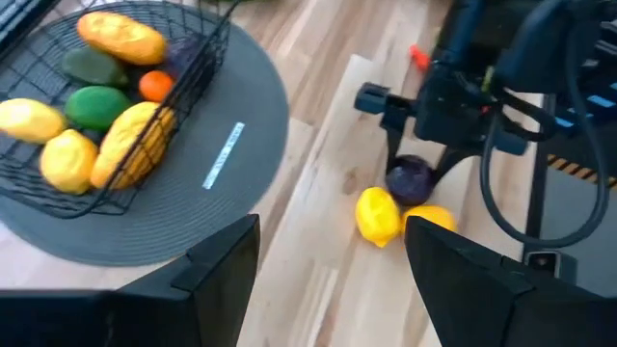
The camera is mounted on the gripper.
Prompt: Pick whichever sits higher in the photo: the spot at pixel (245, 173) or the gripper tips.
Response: the spot at pixel (245, 173)

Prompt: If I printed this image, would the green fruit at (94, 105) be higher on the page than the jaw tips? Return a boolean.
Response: true

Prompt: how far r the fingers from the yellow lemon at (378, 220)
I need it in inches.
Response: 10 inches

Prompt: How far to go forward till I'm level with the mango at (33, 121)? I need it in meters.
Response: 0.23 meters

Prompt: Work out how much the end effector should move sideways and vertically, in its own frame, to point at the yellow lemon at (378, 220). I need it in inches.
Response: 3 inches right; 4 inches down

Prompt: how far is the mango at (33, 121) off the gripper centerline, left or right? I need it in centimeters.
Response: 31 centimeters left

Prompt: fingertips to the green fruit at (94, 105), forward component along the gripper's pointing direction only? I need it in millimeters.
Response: 254 millimeters

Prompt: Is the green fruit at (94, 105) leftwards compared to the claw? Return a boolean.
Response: true

